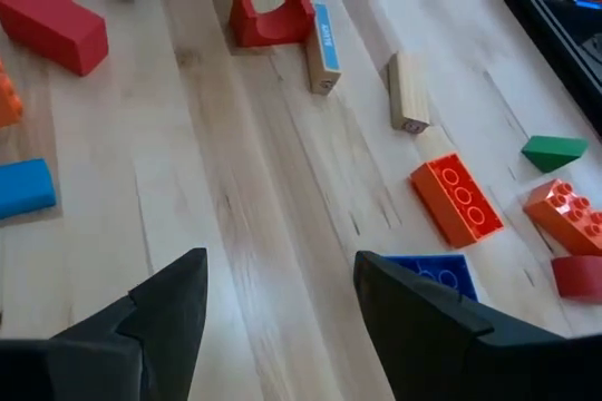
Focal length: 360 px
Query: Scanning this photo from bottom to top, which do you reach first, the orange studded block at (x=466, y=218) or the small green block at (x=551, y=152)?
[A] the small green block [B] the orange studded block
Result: [B] the orange studded block
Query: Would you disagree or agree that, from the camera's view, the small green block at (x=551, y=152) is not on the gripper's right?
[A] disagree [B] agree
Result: [A] disagree
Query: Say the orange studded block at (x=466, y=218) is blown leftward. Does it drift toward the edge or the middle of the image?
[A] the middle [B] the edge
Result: [A] the middle
